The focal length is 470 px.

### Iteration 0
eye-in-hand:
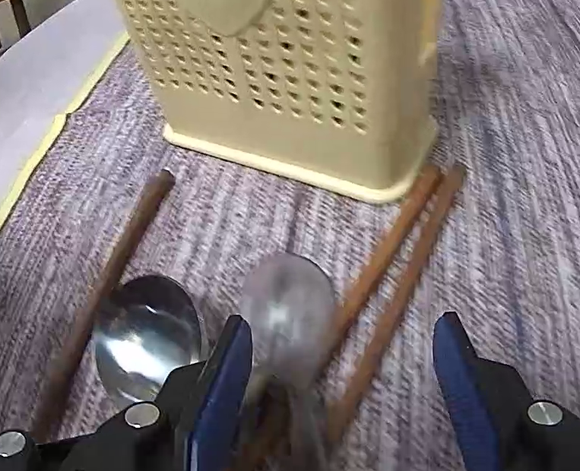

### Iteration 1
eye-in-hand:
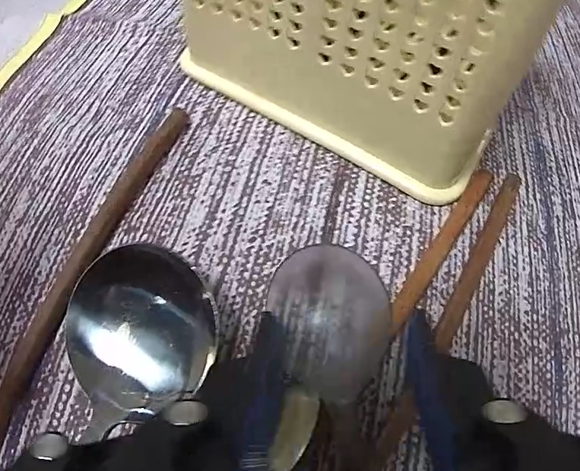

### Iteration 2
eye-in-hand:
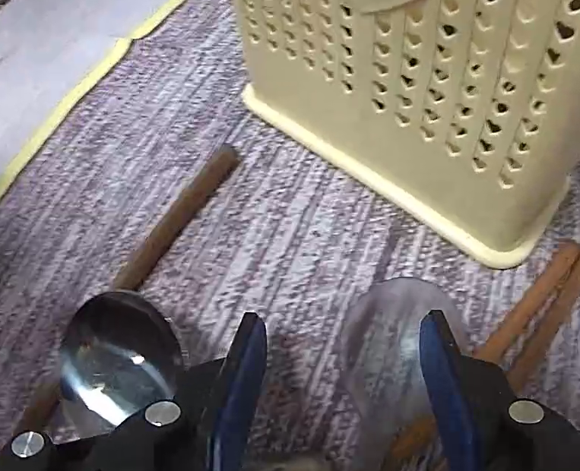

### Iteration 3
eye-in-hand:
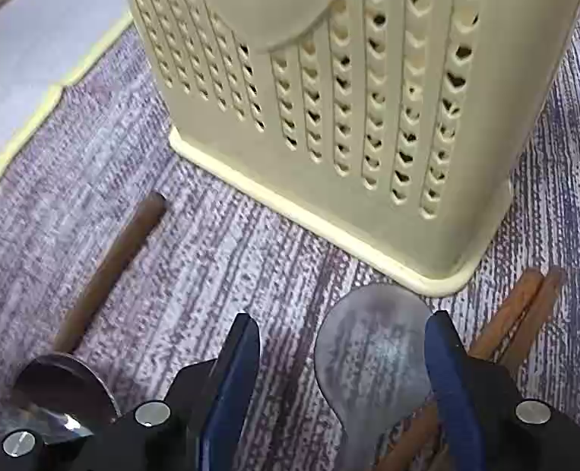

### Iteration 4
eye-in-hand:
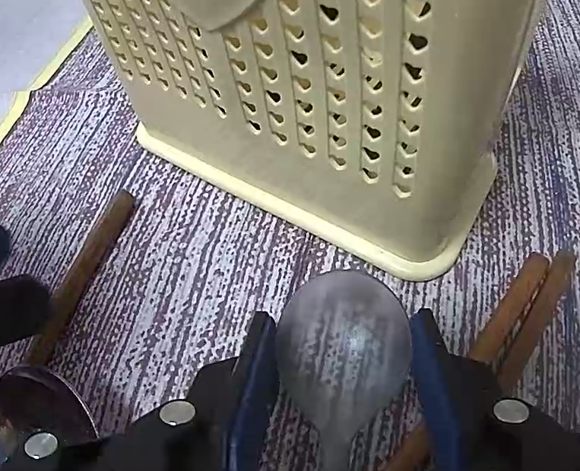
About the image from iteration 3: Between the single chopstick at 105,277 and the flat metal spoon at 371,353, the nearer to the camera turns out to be the flat metal spoon.
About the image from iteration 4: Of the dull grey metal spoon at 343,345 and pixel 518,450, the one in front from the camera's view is pixel 518,450.
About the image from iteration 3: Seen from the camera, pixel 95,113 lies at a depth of 8.2 in.
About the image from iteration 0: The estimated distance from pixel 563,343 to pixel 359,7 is 5.0 in.
